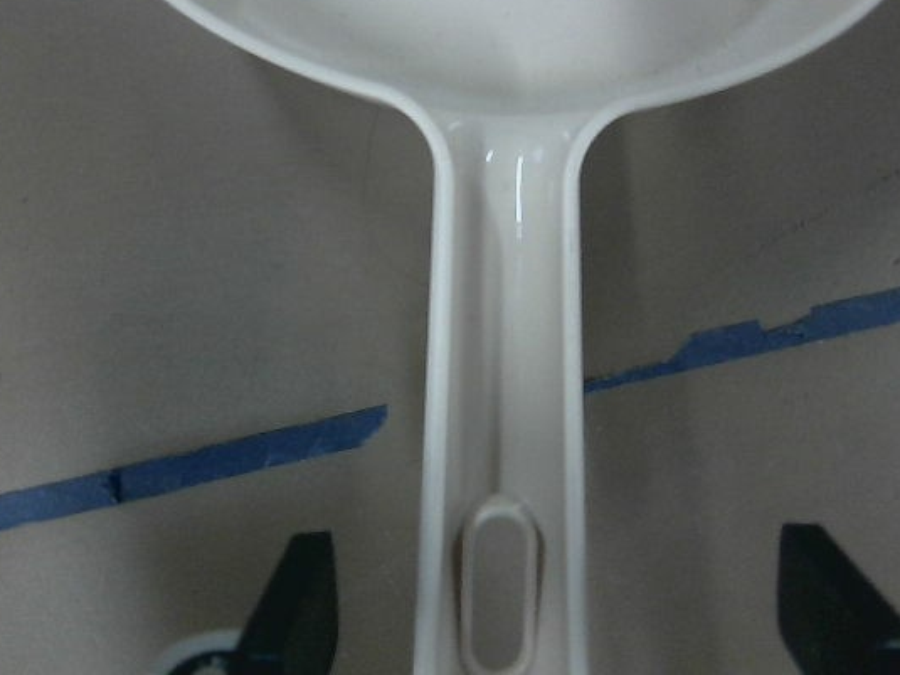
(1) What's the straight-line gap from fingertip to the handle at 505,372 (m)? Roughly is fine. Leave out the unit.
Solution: 0.04
